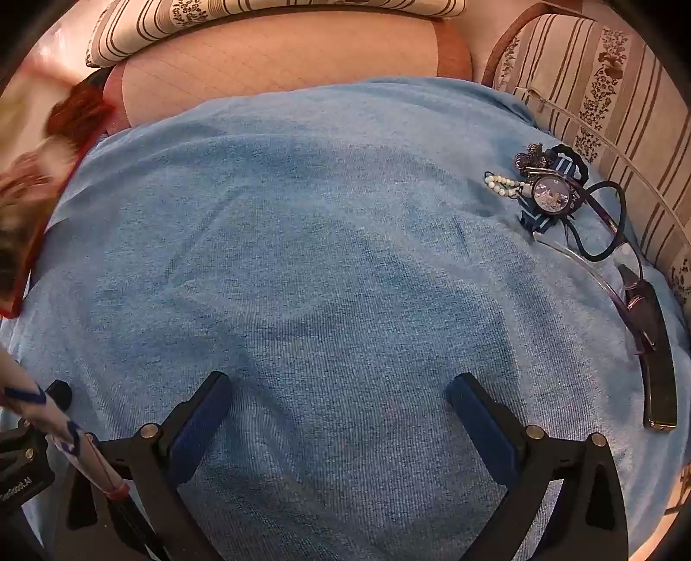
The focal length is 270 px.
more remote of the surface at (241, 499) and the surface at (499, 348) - the surface at (499, 348)
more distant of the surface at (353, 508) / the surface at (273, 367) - the surface at (273, 367)
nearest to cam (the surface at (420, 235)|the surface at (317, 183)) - the surface at (420, 235)
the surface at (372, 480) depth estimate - 8.8 centimetres
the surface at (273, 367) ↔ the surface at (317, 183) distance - 13.0 centimetres
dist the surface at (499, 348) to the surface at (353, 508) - 9.9 centimetres
